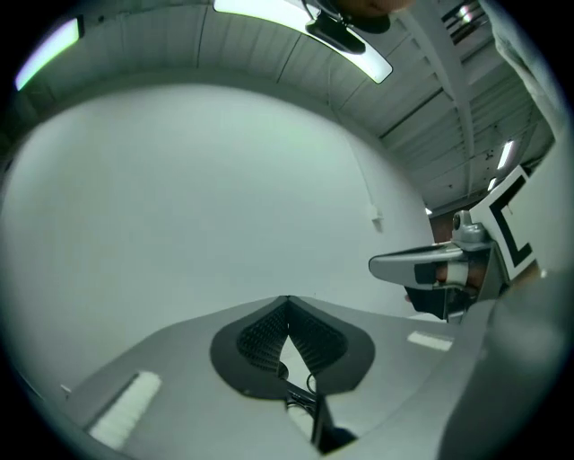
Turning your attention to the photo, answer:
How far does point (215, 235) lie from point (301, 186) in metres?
0.396

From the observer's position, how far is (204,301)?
322 mm

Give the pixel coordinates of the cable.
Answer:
(300, 401)

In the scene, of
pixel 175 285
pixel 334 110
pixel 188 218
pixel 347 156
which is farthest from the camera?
pixel 334 110

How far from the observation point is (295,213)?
52.0cm

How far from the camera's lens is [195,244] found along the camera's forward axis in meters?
0.354

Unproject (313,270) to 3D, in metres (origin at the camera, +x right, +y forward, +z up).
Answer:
(0.098, 0.484, -0.157)

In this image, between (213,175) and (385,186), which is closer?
(213,175)

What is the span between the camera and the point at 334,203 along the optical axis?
623 millimetres

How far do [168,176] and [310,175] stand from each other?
1.922 ft

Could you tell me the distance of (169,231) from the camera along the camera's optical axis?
0.330 m

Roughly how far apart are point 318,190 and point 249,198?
1.058ft

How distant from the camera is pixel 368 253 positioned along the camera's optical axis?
631 mm

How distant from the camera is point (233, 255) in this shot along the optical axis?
39.2 cm

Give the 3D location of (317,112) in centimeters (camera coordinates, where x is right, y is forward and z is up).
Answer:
(24.7, 87.2, 92.9)

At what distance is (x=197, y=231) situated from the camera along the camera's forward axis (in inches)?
14.43

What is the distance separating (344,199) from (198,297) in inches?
29.18

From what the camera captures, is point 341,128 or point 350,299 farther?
point 341,128
